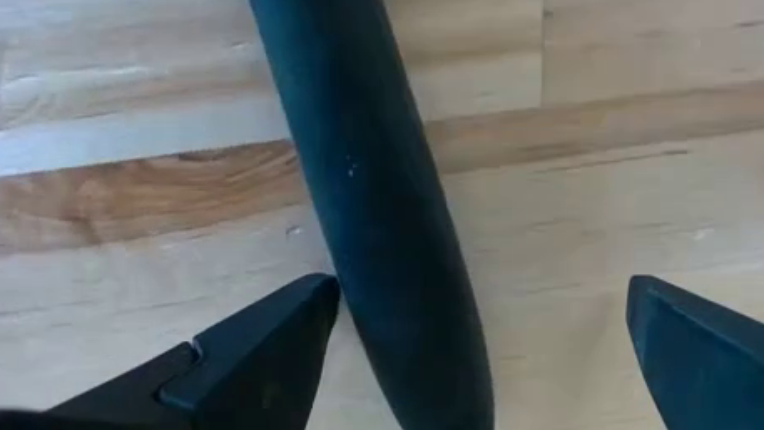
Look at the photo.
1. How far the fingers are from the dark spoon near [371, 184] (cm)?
roughly 3.5 centimeters
